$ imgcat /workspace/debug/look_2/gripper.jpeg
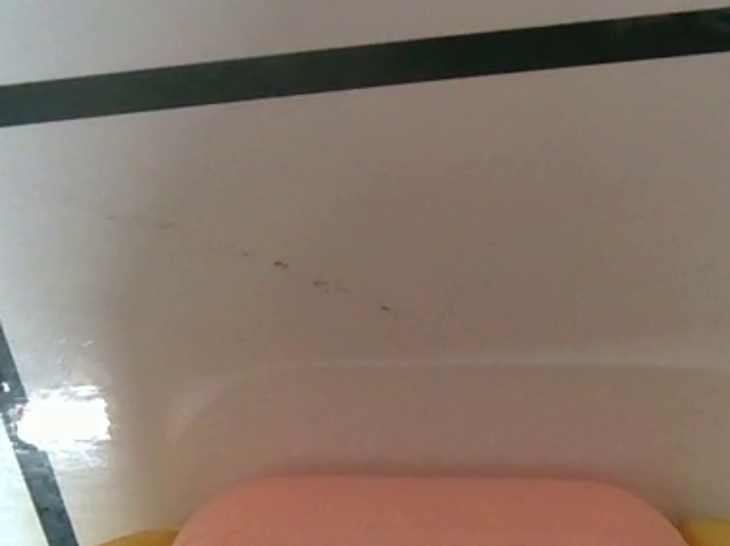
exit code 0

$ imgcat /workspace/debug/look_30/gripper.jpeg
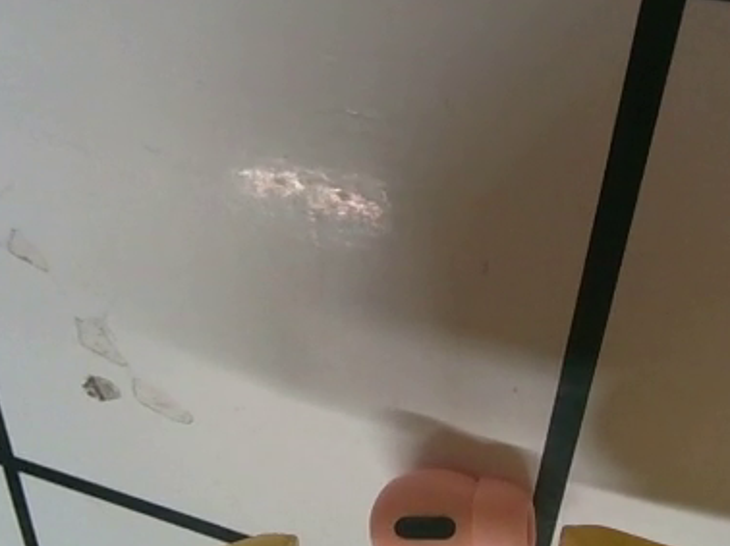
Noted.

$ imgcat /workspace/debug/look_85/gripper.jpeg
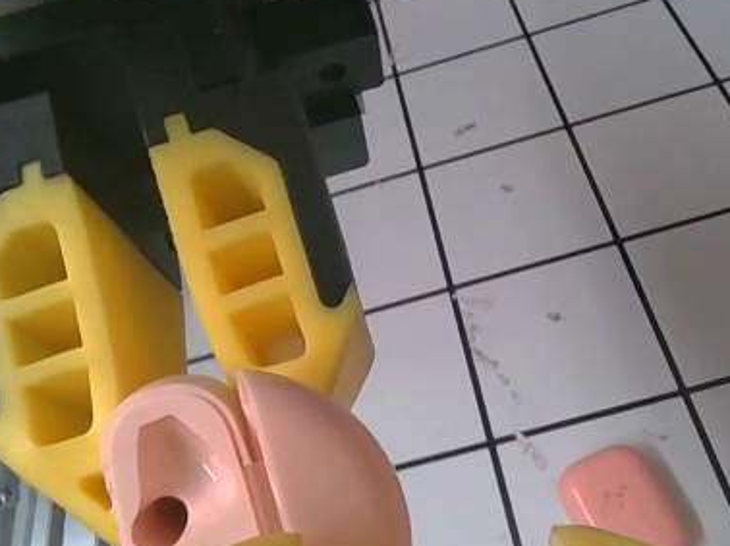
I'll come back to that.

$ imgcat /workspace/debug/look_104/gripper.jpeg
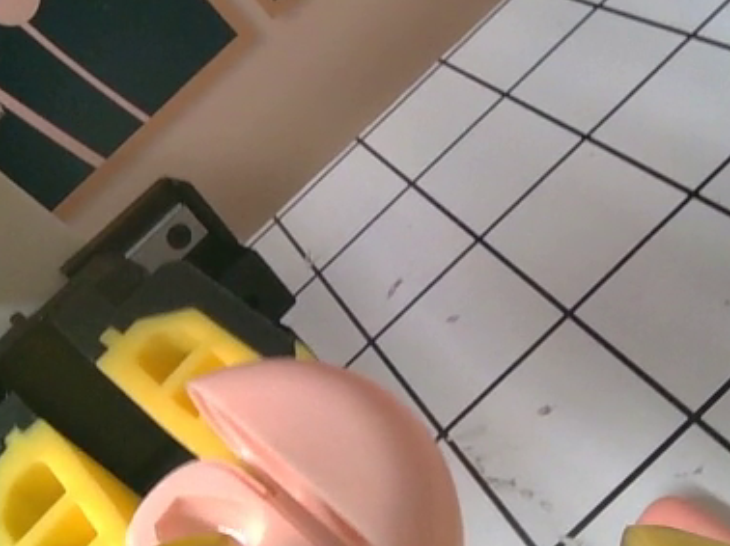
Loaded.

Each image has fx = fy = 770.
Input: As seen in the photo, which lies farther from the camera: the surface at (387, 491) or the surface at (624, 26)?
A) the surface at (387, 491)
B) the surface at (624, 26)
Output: B)
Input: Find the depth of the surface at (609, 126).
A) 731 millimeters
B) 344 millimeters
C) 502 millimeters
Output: C)
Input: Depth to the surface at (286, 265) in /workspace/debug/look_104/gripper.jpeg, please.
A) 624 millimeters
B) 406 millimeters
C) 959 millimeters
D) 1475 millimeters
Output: A)
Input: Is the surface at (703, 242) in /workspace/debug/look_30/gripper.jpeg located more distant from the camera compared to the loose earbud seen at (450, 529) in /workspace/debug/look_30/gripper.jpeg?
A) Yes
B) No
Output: B)
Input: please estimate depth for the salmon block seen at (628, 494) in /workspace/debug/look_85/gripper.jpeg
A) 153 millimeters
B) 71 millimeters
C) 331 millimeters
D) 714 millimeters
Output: C)
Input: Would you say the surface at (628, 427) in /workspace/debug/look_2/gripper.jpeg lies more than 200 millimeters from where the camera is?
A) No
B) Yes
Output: A)
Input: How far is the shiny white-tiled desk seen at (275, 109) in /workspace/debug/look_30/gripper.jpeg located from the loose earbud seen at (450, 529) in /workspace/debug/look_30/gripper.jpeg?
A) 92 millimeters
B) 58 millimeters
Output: B)
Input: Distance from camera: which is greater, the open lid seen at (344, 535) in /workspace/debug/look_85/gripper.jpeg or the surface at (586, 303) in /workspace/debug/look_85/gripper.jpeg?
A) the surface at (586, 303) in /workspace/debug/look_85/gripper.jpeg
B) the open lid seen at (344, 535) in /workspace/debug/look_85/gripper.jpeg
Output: A)
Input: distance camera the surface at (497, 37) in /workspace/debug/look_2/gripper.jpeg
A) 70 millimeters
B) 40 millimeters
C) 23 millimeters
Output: A)
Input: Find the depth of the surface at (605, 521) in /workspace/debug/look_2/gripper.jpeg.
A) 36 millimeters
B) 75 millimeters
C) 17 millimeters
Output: B)
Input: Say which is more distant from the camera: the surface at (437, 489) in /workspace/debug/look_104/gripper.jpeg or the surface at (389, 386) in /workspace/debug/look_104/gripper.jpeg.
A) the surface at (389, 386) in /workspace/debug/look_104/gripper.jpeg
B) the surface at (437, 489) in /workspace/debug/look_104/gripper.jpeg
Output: A)
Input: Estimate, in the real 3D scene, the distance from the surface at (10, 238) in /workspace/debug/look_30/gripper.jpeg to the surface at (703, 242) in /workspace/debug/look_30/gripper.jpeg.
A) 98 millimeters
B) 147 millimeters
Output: A)
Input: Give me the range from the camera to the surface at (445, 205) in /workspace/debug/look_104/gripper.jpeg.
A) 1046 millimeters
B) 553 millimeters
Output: B)
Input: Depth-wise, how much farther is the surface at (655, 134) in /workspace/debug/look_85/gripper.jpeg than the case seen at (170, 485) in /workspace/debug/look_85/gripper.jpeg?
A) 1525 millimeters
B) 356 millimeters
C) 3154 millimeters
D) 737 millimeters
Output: B)
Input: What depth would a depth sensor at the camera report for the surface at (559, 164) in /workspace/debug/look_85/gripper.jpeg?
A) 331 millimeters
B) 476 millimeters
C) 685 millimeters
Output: B)
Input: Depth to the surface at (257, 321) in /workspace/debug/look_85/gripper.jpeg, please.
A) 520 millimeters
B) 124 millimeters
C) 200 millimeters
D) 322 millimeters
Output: B)
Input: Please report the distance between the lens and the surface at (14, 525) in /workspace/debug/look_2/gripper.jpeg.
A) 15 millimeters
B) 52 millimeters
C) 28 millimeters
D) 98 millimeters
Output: D)
